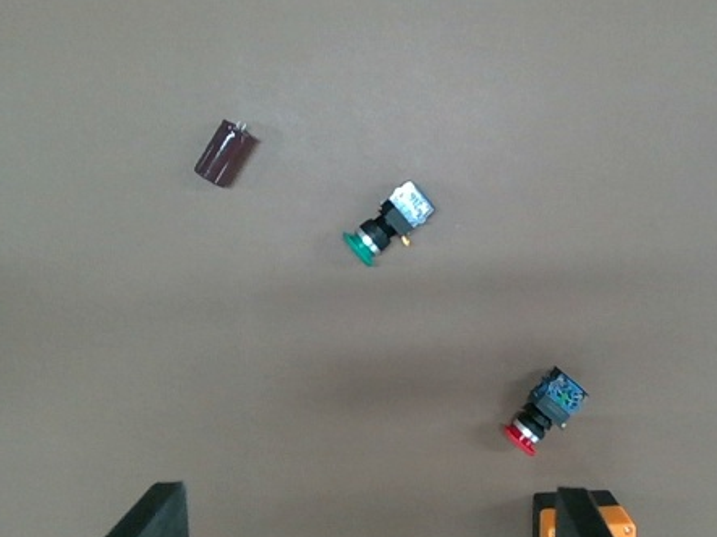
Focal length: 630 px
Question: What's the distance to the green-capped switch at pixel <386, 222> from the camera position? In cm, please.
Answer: 54 centimeters

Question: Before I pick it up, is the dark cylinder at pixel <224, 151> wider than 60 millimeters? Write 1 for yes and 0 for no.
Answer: 0

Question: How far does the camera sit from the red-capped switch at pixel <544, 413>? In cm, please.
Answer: 56 centimeters

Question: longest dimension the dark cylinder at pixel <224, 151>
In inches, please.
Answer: 2 inches

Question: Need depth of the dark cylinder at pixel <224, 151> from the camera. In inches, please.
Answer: 21 inches

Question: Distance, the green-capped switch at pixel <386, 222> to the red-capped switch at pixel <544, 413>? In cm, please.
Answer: 22 centimeters

